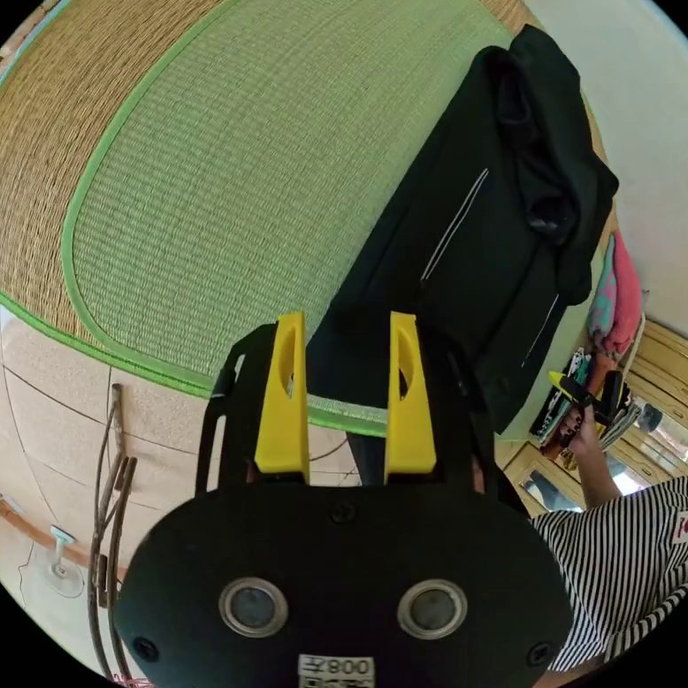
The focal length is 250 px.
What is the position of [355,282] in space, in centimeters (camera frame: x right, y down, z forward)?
(1.0, -5.3, 21.1)

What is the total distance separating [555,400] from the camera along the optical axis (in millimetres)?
599

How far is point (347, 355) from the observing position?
0.765 feet

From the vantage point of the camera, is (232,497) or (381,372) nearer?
(232,497)

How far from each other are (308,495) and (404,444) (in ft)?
0.103

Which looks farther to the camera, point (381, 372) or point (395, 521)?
point (381, 372)

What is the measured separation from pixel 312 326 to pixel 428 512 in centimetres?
17.7

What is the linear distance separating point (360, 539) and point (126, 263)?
20.7 centimetres

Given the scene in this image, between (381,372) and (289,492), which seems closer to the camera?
(289,492)

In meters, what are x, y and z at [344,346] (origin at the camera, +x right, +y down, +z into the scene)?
(0.000, 0.002, 0.229)

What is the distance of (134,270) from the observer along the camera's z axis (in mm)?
137

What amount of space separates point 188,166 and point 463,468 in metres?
0.219

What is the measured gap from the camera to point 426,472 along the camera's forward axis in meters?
0.063

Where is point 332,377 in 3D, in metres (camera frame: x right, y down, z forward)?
(-0.011, 0.031, 0.235)

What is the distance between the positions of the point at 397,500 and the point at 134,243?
0.207 meters

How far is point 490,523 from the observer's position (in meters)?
0.045

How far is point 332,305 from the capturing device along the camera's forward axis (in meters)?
0.212

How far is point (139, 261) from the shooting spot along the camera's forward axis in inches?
5.35

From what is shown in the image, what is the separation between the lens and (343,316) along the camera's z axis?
21.9 centimetres

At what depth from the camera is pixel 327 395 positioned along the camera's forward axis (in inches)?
9.49

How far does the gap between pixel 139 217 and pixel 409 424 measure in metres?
0.203
